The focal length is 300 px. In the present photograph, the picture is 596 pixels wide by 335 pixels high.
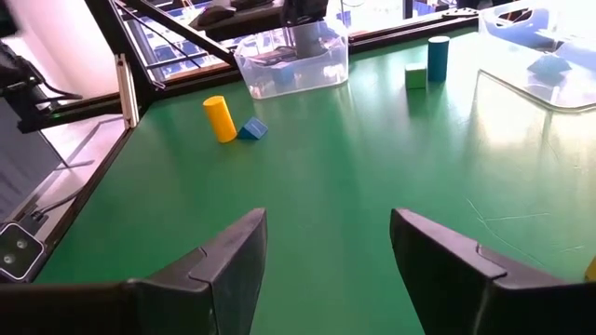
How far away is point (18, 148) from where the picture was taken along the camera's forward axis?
2136mm

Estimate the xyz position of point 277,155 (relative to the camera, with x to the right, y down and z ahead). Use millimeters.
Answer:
(-36, -17, 401)

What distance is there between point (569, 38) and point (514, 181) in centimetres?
35.9

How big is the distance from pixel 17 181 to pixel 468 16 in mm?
2801

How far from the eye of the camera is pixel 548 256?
0.223 m

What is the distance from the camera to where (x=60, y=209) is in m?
0.377

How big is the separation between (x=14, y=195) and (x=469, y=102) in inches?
109.06

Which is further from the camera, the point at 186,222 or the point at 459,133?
the point at 459,133

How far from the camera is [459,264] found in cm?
6.7

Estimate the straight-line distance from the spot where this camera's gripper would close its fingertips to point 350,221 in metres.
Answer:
0.182

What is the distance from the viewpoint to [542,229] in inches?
9.53

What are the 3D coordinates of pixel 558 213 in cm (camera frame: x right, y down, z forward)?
(21.1, 3.7, 25.1)

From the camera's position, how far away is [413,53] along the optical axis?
2.023ft

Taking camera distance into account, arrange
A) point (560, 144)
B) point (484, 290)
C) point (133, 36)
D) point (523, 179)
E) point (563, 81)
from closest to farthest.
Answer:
point (484, 290)
point (523, 179)
point (560, 144)
point (563, 81)
point (133, 36)

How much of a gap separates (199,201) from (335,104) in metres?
0.261

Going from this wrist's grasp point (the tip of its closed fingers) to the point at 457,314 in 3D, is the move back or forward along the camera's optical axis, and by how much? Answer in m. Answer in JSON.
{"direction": "back", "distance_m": 0.041}

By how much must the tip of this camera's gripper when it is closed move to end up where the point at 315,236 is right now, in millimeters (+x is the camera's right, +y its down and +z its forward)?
(-1, 43, 170)

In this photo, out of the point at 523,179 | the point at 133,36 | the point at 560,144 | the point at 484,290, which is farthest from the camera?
the point at 133,36

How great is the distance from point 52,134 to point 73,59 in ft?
3.183

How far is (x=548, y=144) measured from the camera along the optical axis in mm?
321

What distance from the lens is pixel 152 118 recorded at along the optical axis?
0.586m

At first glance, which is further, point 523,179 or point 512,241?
point 523,179

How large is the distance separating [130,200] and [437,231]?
389 millimetres

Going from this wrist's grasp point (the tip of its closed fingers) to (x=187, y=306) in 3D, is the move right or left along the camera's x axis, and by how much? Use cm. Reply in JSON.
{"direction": "left", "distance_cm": 3.0}

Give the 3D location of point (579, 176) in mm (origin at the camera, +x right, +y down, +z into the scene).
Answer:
(254, 7, 279)

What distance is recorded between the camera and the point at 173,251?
0.970 feet

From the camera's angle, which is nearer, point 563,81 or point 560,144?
point 560,144
